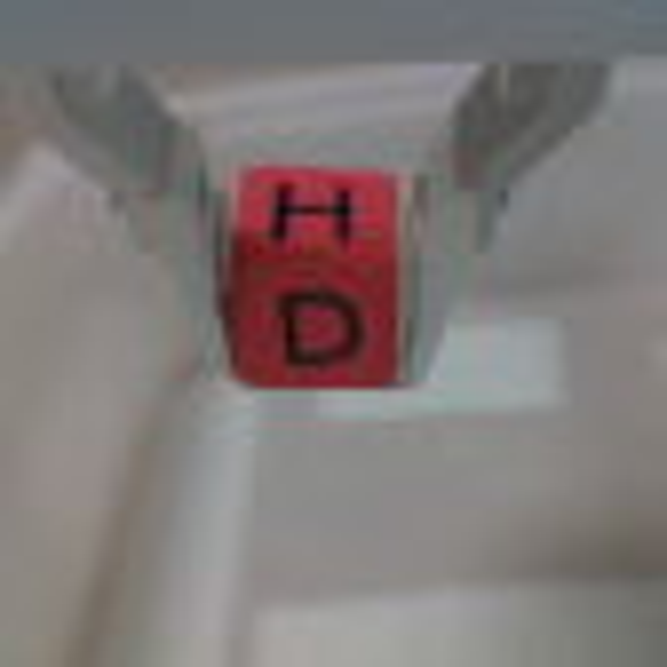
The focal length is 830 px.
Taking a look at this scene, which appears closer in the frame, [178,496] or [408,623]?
[408,623]

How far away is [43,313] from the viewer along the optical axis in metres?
0.288

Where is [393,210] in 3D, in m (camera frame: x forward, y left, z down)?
(0.168, -0.010, -0.025)

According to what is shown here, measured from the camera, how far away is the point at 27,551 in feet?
0.843

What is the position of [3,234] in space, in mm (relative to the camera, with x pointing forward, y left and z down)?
(281, 112, -34)

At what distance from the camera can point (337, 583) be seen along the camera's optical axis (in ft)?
0.837

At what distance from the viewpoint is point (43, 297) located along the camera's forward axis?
0.290 m

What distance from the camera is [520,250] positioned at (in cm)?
31.3

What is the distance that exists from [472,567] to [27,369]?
0.155 meters

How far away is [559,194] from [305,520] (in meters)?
0.145

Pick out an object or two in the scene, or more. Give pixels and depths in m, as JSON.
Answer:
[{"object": "pink block", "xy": [313, 281], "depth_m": 0.164}]

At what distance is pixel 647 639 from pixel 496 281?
0.470ft

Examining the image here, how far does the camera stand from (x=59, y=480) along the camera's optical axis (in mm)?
279

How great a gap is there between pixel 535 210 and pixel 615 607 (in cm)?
14.1

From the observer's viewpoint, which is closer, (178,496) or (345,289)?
(345,289)

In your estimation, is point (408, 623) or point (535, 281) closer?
point (408, 623)

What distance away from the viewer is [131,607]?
0.266m

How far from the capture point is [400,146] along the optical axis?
0.977 ft
